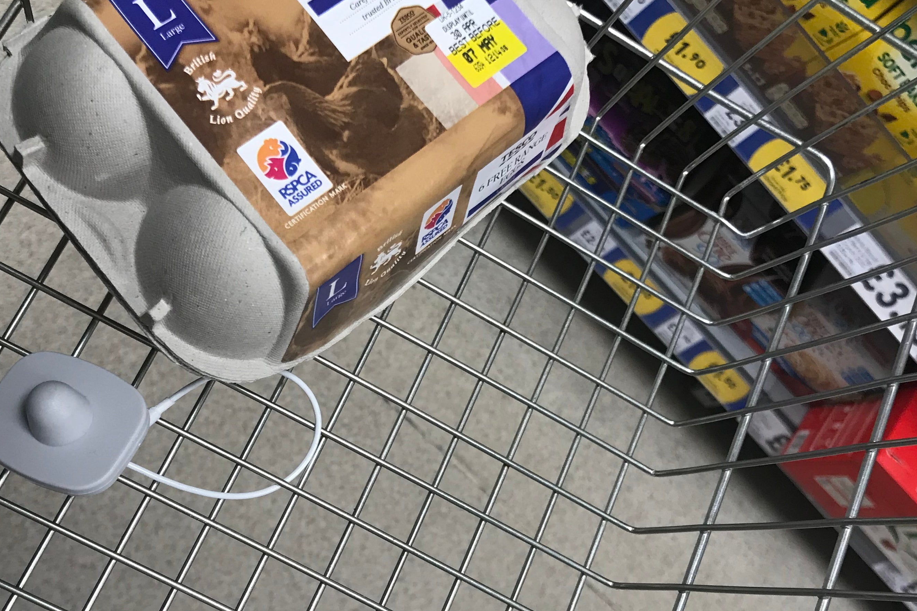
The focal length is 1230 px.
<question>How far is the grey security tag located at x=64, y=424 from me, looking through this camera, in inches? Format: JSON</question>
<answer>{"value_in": 16.1}</answer>
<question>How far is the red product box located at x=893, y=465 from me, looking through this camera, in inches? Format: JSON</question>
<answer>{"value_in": 25.6}</answer>
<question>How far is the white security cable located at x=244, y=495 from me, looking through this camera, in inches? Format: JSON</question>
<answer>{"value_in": 18.2}</answer>
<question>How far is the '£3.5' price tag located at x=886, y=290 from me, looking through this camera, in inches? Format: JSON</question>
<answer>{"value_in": 24.9}</answer>
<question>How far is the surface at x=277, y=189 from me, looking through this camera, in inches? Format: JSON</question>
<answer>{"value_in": 15.7}</answer>
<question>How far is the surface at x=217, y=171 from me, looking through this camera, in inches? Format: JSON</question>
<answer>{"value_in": 15.5}</answer>
